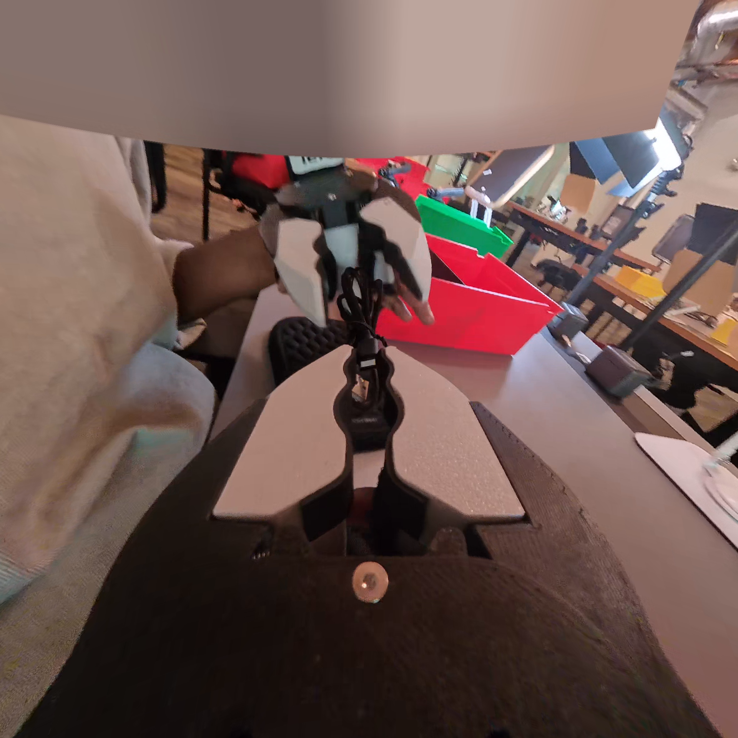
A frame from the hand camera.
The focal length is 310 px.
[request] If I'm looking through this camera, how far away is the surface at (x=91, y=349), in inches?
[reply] 6.0 inches
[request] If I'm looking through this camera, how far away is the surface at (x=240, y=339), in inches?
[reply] 16.1 inches
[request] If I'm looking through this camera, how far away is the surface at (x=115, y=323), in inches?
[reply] 6.7 inches
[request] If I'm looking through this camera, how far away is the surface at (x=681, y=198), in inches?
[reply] 164.4 inches
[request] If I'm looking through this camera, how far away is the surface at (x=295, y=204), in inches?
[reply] 8.1 inches
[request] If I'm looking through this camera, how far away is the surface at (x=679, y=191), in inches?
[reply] 165.8 inches
